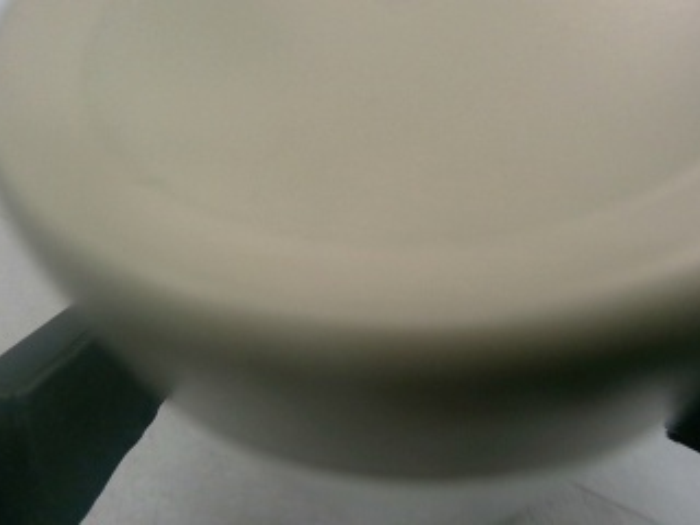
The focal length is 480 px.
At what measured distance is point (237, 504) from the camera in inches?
4.85

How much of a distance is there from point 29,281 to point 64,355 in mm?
133

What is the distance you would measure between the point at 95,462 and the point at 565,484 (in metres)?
0.106

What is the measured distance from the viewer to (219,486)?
12.6cm

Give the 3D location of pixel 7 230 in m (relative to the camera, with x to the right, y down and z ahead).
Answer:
(-0.133, -0.012, 0.186)

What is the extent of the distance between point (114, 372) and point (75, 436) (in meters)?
0.010

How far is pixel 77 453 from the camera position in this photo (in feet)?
0.211

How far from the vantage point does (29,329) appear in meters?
0.159

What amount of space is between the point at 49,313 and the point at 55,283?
0.48 inches

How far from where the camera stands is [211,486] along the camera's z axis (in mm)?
126

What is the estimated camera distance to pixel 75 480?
0.064 metres

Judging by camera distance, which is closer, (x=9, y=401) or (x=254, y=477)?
(x=9, y=401)

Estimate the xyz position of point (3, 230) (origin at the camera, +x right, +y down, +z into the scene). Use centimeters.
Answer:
(-13.5, -1.2, 18.6)

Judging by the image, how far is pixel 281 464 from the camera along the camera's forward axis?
0.366 feet

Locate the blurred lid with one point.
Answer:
(388, 165)

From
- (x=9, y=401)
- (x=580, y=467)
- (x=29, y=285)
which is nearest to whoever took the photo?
(x=9, y=401)

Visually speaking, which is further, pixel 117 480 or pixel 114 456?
pixel 117 480

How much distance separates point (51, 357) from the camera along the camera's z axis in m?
0.062
